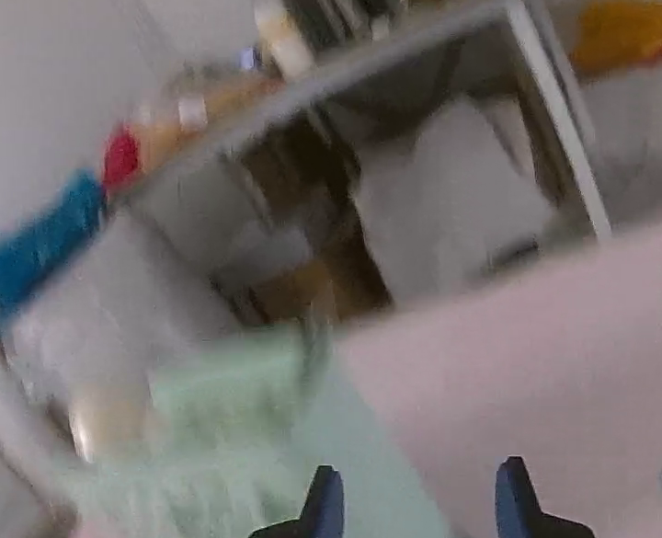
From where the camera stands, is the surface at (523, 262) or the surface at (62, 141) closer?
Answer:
The surface at (523, 262) is in front.
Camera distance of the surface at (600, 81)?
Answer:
Around 1.5 m.
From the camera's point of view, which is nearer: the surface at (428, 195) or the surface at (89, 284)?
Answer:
I'd say the surface at (89, 284).
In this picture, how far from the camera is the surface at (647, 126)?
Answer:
Roughly 1.5 m.
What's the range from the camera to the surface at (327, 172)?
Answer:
Roughly 2.0 m from the viewpoint.
